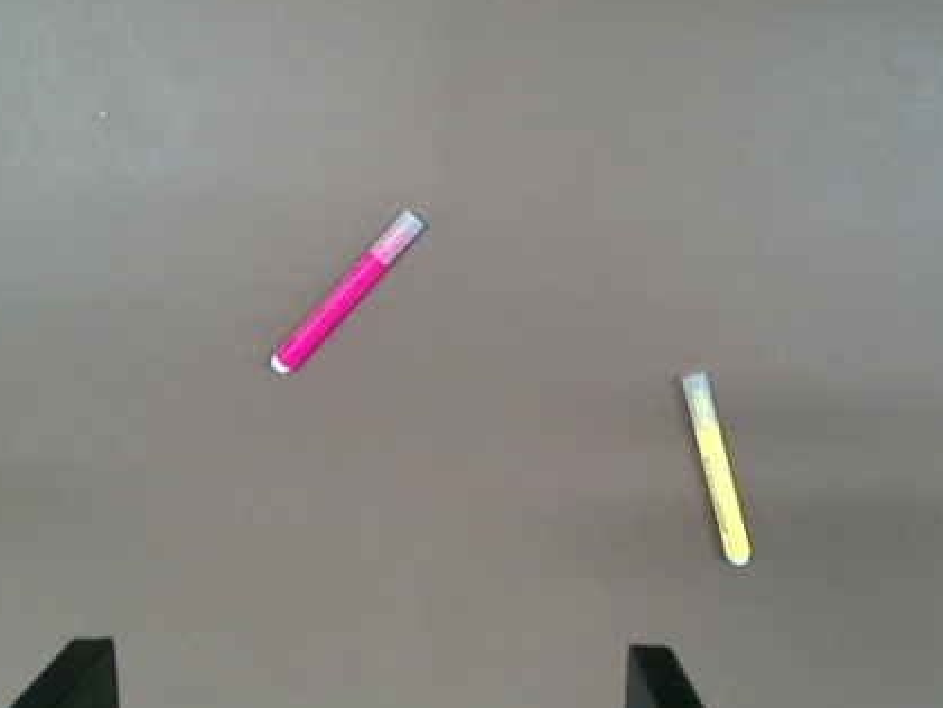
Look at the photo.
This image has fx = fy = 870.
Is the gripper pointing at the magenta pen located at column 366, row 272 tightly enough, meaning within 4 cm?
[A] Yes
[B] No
B
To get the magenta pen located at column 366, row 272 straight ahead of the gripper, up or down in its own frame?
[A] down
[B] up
B
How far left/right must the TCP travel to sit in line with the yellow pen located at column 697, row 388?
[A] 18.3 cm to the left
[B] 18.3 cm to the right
B
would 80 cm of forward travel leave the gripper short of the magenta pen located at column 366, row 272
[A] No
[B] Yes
A
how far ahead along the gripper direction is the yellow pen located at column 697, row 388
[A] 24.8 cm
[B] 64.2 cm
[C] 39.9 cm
C
